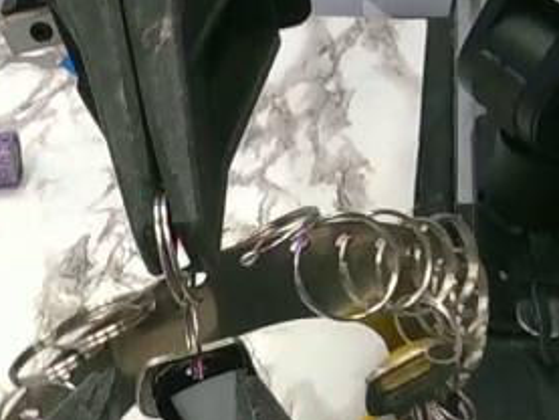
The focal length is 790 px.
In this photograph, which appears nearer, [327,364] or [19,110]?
[327,364]

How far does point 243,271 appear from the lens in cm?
16.4

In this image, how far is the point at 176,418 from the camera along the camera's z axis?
161 millimetres

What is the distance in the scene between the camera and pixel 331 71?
0.65 metres

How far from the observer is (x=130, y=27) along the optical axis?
144mm

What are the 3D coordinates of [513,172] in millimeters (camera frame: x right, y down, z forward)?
(134, -20, 473)

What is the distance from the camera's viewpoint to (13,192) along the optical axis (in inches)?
21.61

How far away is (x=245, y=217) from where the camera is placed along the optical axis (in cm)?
52.4

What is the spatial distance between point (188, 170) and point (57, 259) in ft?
1.25

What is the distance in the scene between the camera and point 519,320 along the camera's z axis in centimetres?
44.6

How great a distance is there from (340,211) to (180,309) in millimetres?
370

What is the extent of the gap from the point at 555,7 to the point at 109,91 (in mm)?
319

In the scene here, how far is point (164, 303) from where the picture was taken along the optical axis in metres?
0.16

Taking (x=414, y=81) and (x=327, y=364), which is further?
(x=414, y=81)

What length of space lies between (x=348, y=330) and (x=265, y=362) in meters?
0.05

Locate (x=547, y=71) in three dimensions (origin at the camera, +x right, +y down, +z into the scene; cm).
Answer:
(12.8, -6.5, 39.9)

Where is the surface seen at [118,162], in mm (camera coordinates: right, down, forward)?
(-29, -8, 143)

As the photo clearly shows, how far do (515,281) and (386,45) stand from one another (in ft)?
0.91

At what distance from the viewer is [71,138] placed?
595 mm

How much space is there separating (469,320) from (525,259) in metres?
0.33
